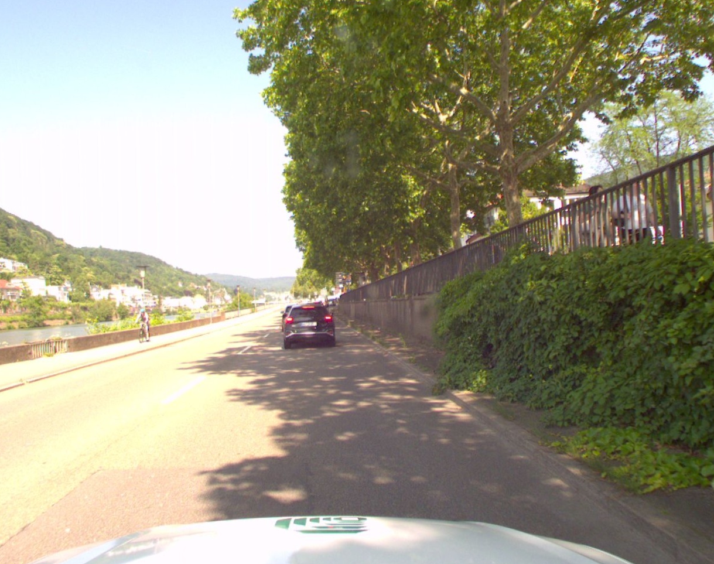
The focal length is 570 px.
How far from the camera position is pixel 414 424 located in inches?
275

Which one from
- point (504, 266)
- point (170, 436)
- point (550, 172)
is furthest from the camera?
point (550, 172)

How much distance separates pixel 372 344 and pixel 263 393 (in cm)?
1053

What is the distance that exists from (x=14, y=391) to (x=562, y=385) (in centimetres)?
1133

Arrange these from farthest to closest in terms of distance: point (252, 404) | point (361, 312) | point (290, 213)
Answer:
point (290, 213) → point (361, 312) → point (252, 404)

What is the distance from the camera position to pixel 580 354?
701cm

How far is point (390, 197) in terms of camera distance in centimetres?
3066

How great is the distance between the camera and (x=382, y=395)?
9266mm

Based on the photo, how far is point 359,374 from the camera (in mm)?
12016

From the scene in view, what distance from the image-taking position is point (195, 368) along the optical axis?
14525mm

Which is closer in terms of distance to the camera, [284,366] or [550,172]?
[284,366]

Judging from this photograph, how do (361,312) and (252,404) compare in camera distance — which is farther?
(361,312)

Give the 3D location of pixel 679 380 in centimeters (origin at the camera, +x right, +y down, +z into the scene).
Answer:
(267, 82, 496)

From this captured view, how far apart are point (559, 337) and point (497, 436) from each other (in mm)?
1453

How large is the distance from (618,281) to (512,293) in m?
2.80

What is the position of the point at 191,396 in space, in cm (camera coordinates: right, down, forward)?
(-287, 194, 953)

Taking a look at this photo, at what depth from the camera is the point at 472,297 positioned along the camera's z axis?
30.7 feet

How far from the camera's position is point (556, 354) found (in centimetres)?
715

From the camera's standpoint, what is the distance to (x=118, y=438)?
6.49 m

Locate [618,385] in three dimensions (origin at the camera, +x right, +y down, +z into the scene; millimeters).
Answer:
(2577, 1023, 5861)

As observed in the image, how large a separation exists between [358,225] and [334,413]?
23982 millimetres

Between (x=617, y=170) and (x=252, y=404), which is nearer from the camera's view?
(x=252, y=404)

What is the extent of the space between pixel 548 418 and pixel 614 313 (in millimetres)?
1277
